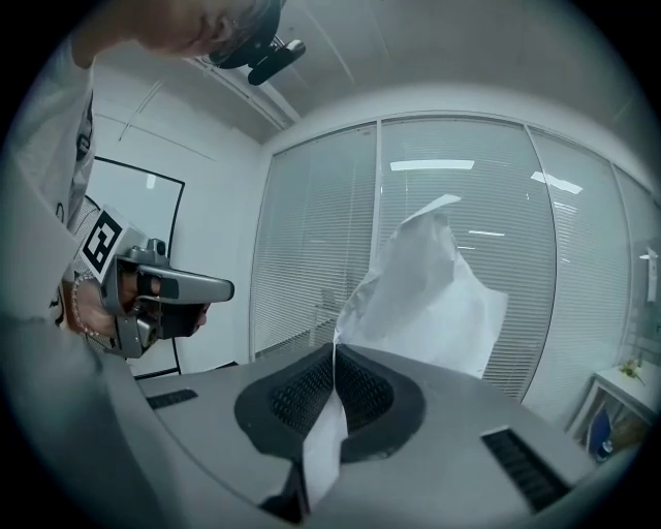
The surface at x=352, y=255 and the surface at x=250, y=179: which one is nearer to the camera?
surface at x=352, y=255

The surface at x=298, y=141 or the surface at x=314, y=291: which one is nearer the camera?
surface at x=314, y=291

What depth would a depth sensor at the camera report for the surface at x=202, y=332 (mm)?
1133

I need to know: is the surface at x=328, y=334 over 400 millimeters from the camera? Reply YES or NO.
YES

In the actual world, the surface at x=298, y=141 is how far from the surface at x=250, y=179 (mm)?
660

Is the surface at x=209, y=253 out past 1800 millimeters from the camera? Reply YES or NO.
NO

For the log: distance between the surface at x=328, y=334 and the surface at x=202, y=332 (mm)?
1190

